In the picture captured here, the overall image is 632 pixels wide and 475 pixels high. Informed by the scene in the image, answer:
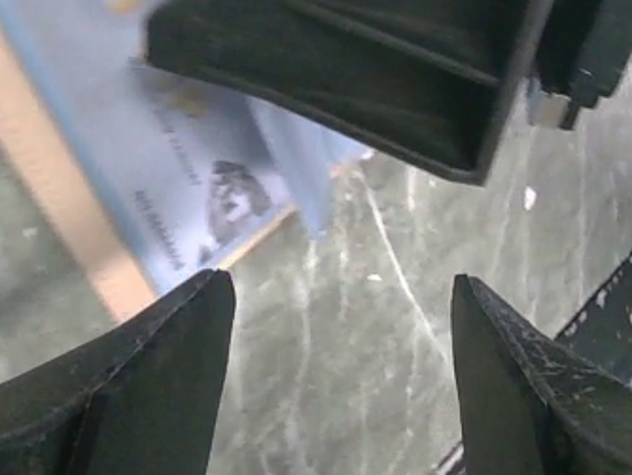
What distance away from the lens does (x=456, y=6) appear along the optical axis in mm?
139

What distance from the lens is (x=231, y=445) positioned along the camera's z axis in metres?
0.235

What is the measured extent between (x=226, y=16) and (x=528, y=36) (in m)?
0.063

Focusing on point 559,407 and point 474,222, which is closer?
point 559,407

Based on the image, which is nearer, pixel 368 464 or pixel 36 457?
pixel 36 457

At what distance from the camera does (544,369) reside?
98mm

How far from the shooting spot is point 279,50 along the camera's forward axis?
0.156m

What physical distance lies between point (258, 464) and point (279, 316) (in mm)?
47

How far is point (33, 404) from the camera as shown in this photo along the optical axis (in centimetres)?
8.4

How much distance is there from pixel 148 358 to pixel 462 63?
8.0cm

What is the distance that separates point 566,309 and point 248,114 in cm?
21.3

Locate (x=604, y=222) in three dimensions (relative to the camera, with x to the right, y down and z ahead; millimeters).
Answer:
(152, -8, 381)

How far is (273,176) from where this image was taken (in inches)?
9.09

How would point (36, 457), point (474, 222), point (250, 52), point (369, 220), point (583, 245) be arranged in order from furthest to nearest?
1. point (583, 245)
2. point (474, 222)
3. point (369, 220)
4. point (250, 52)
5. point (36, 457)

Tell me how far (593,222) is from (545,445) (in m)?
0.316

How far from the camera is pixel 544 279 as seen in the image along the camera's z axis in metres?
0.345

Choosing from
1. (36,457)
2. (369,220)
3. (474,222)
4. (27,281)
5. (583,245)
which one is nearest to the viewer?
(36,457)

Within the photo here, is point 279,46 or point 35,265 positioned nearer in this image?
point 279,46

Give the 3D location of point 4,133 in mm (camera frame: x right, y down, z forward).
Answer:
(-74, -25, 182)

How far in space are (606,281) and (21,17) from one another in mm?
317

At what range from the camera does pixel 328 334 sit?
25.7 centimetres

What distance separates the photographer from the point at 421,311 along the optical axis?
0.946 ft

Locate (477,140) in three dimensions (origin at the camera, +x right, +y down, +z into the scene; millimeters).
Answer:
(32, -19, 146)
